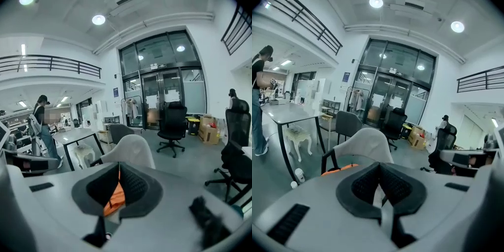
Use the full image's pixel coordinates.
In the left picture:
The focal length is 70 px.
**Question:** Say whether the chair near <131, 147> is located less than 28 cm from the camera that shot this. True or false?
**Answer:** false

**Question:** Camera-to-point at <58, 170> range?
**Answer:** around 107 cm

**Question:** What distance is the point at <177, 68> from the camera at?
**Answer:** around 212 cm

